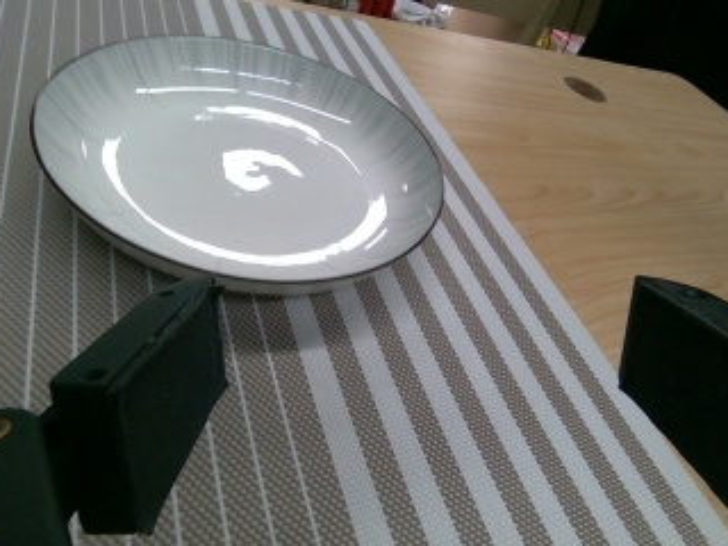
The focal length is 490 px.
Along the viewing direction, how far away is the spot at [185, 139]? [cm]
25.5 cm
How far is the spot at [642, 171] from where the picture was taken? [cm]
41.1 cm
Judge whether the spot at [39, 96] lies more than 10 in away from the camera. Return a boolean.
false
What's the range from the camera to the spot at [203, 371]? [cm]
8.2 cm
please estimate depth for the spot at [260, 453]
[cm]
16.2 cm
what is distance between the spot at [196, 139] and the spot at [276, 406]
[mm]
153 mm
